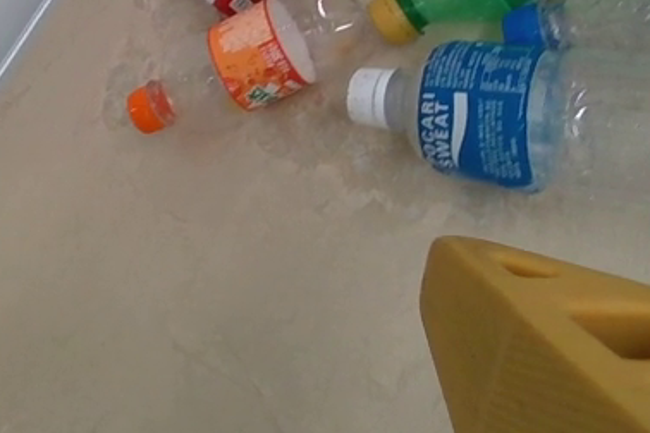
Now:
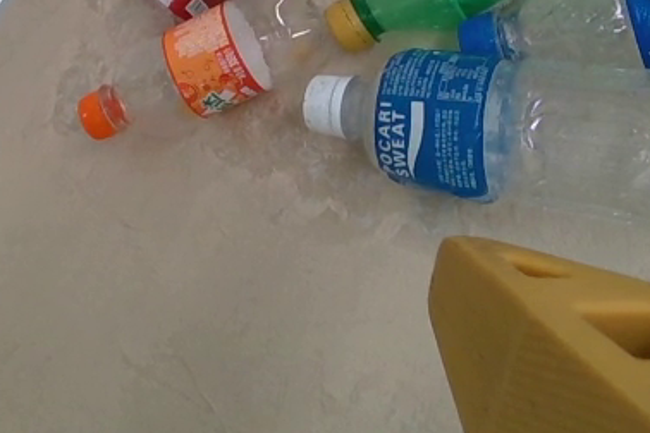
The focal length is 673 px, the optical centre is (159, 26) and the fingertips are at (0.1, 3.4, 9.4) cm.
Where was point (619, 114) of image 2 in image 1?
out of view
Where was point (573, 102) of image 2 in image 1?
[620, 91]
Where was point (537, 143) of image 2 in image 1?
[582, 133]
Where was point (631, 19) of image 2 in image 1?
out of view
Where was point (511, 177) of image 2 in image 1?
[557, 167]
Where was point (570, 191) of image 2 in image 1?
[617, 181]
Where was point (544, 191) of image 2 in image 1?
[590, 181]
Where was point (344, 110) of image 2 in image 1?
[388, 102]
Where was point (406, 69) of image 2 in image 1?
[449, 61]
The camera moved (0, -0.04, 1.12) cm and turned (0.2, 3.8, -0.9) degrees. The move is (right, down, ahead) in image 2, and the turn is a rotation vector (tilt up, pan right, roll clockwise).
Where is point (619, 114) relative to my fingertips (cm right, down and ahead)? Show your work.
In image 1: out of view, so can't triangulate
Depth by eye ~ 25.2 cm
Right of the camera ~ 17.5 cm
Down from the camera ~ 3.3 cm
From the fingertips = (right, down, depth) - fingertips = (17.5, 3.3, 25.2) - (0.1, 3.4, 9.4) = (17.4, -0.1, 15.8) cm
Between the fingers? no
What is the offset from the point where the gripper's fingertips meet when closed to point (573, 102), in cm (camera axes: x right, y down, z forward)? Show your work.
In image 1: (620, 91)
Lens distortion: small
Corrected for the turn = (620, 91) rotated by (-0.2, -3.8, 0.9) degrees = (556, 97)
Shift in x = 556 - 573 = -17 px
Pixels from centre = 556 - 159 = 397 px
Depth = (focal length * move right - pixels from centre * move ahead) / shift = (673 * 0 - 397 * 1.12) / (-17) = (0 - 444.64) / (-17) = -444.64 / (-17) = 26.2 cm
Right of the camera ~ 16.3 cm
Down from the camera ~ 3.0 cm
From the fingertips = (right, down, depth) - fingertips = (16.3, 3.0, 26.2) - (0.1, 3.4, 9.4) = (16.2, -0.4, 16.8) cm
Between the fingers? no
